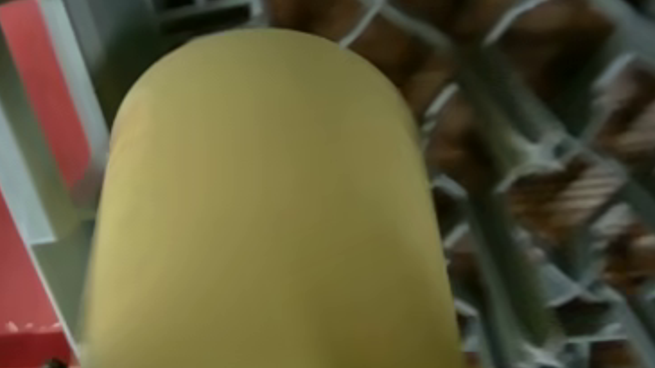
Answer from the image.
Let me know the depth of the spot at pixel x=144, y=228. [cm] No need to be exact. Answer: The depth is 9 cm.
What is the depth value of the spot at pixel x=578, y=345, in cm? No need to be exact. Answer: Maybe 23 cm.
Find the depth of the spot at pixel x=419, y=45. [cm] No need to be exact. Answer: Depth: 20 cm.
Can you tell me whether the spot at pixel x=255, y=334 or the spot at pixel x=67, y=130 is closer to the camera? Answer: The spot at pixel x=255, y=334 sits closer.
